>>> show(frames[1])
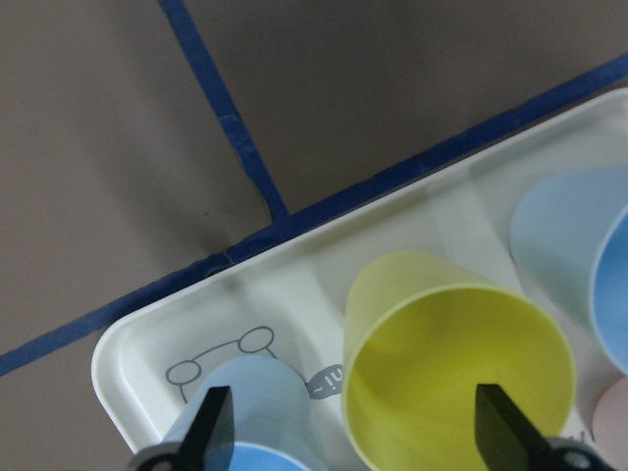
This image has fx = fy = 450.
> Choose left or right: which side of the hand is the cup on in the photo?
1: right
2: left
1
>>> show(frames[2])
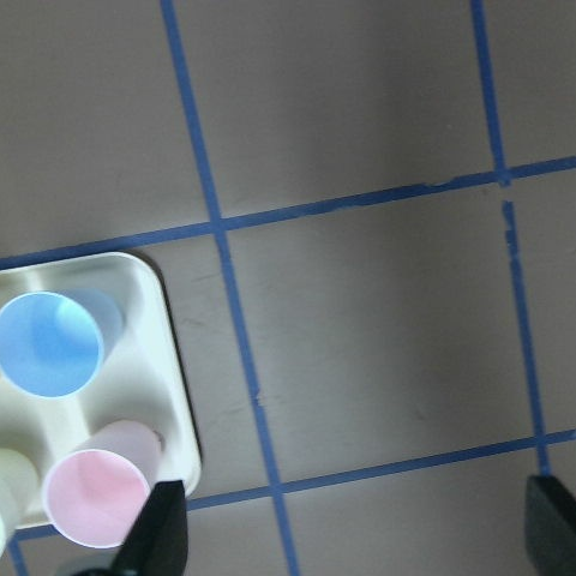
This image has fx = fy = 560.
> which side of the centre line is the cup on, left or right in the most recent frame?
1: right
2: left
2
